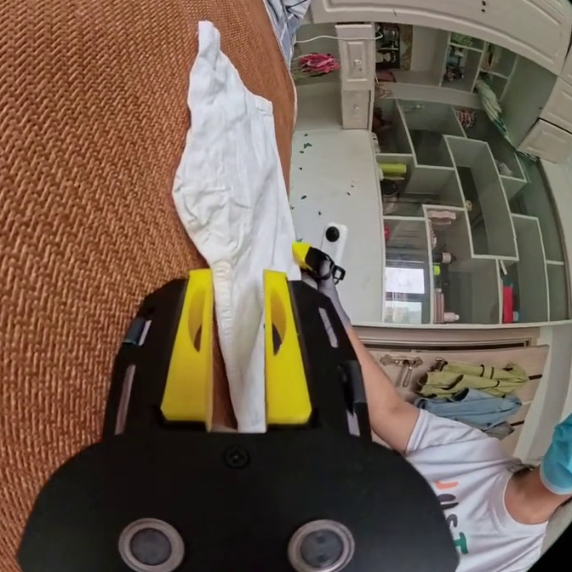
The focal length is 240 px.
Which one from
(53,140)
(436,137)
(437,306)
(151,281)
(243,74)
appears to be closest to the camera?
(53,140)

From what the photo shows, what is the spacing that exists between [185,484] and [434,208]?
2181 mm

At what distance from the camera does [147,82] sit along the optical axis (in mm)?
108

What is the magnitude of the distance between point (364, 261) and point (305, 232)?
19.37 inches

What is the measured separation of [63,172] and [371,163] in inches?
84.00

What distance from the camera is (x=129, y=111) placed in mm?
101

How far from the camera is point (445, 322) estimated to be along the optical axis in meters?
1.616

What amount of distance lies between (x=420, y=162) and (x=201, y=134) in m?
2.643

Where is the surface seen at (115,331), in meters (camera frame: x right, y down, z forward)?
(-0.094, 0.027, 0.109)

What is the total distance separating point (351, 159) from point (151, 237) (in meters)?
2.080

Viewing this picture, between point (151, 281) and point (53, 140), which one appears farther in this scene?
point (151, 281)

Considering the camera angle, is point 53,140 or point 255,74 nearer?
point 53,140

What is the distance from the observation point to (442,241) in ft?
5.756

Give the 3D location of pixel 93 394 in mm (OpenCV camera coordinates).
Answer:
(-99, 61, 92)

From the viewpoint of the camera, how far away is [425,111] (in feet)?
6.388

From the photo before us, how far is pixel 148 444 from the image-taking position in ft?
0.147

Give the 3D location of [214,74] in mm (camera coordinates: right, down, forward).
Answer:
(-61, -213, 174)

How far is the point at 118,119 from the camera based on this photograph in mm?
94

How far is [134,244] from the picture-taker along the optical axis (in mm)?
122

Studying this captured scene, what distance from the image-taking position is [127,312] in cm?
11.9

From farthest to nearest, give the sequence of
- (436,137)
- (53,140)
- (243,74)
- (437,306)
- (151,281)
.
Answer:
1. (436,137)
2. (437,306)
3. (243,74)
4. (151,281)
5. (53,140)

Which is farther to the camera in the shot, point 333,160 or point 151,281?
point 333,160

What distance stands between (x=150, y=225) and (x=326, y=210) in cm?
179.4
